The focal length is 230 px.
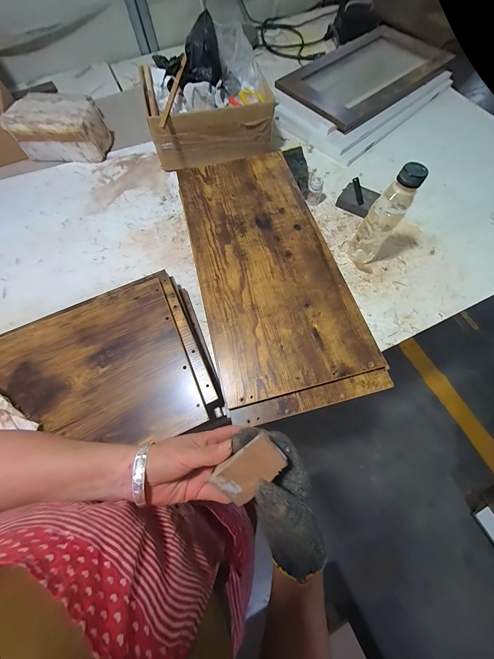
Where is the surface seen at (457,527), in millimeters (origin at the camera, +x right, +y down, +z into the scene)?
(885, 833, 978)

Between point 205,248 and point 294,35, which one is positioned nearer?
point 205,248

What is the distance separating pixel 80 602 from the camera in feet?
0.496

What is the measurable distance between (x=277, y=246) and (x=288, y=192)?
166mm

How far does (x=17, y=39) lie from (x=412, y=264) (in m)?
1.473

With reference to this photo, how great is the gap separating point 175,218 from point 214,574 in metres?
0.668

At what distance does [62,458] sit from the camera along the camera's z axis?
246 mm

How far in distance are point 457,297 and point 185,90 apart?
0.828 metres

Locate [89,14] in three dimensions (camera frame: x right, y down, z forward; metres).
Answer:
(-0.537, -1.076, 0.795)

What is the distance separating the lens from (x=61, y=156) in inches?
26.92

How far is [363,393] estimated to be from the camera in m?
0.387

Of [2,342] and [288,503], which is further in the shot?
[2,342]

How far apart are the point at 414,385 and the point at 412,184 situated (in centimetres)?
124.4

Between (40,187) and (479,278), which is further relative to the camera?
(40,187)

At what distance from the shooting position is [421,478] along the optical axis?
1.079 m

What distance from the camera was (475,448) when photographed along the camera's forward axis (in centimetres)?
113.9

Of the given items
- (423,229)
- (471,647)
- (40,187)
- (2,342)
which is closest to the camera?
(2,342)

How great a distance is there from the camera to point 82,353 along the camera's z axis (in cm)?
39.4

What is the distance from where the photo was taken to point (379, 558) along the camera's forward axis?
0.989m

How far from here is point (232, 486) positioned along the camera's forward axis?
0.227 metres

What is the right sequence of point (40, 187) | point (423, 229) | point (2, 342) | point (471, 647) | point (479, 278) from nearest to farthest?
point (2, 342), point (479, 278), point (423, 229), point (40, 187), point (471, 647)

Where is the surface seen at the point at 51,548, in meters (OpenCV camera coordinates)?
(-0.141, 0.158, 0.168)

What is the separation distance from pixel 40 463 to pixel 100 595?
0.142 metres
